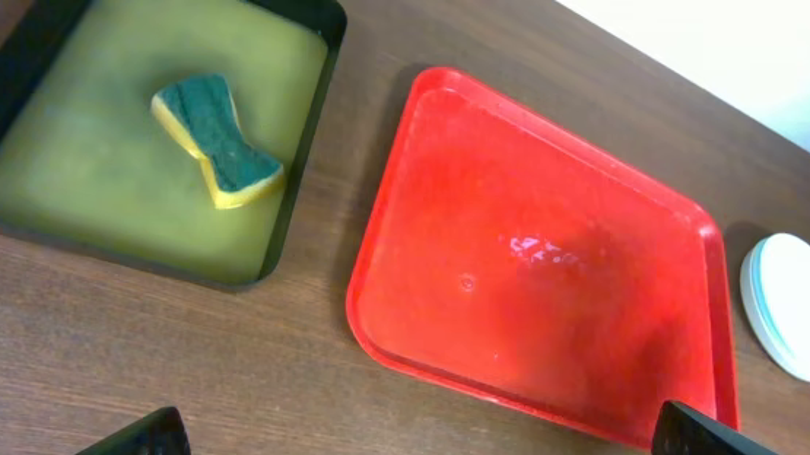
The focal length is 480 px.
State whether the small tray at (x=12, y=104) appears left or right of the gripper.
Easy: left.
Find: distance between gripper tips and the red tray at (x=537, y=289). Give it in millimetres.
That's about 354 mm.
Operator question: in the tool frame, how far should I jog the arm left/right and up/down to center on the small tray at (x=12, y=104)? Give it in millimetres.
Move 262 mm to the left and 32 mm up.
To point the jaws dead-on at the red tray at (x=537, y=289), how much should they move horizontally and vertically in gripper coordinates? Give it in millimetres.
In the gripper's own frame, pointing the fingers straight at the red tray at (x=537, y=289) calls for a shift of 103 mm to the right and 140 mm down.
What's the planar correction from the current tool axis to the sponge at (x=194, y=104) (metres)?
To center the sponge at (x=194, y=104) on the tool axis, the gripper moves 0.160 m to the left and 0.027 m up.
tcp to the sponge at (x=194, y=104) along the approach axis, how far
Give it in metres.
Roughly 0.272 m ahead of the tips.
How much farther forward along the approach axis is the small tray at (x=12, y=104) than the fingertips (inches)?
9.5 in.
